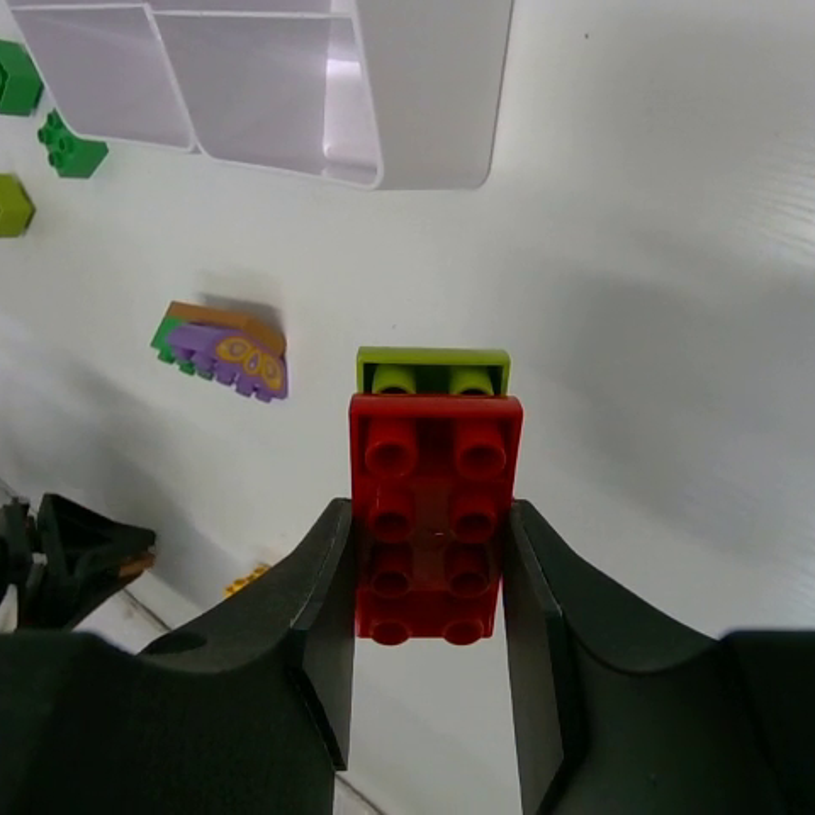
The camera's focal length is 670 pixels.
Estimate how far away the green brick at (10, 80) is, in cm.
40.4
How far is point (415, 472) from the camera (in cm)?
13.0
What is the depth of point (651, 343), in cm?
25.3
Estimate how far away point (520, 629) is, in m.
0.119
